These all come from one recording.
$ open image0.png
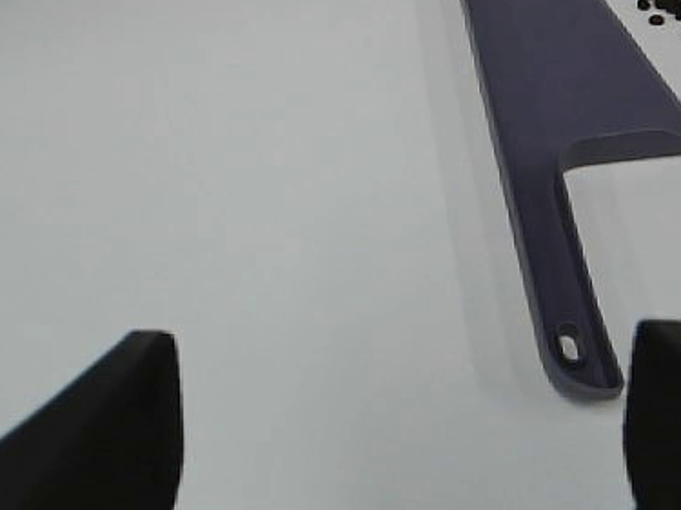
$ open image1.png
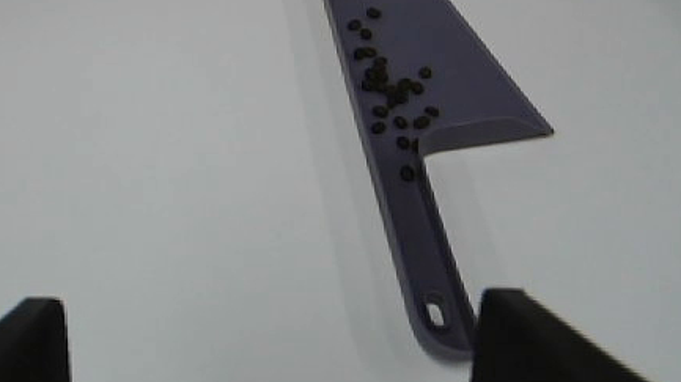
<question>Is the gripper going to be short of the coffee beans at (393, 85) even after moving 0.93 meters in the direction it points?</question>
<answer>no</answer>
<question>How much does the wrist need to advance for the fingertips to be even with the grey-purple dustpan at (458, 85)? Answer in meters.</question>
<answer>~0.388 meters</answer>
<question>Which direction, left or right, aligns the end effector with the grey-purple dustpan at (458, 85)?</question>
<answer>right</answer>
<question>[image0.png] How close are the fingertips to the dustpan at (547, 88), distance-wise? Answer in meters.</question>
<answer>~0.414 meters</answer>
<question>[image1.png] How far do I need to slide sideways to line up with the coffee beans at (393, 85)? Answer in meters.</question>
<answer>right by 0.090 meters</answer>
